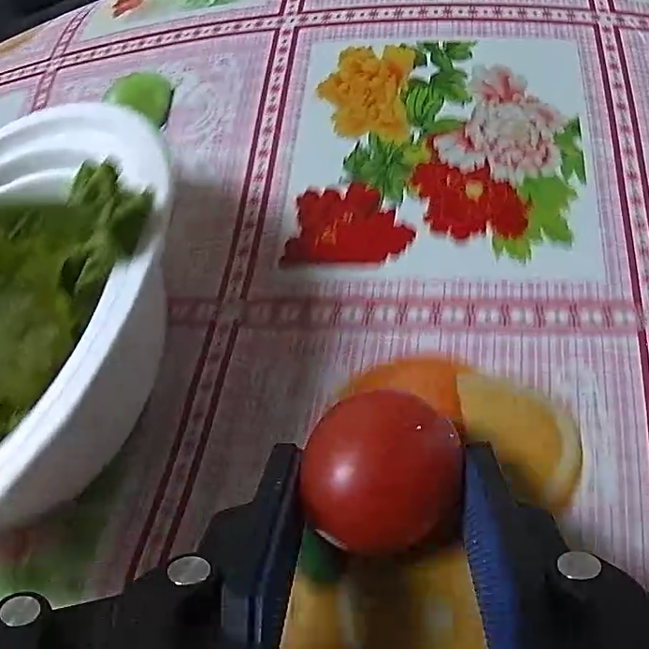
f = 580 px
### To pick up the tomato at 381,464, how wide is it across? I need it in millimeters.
31 mm

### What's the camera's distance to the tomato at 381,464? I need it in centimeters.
10.2 cm

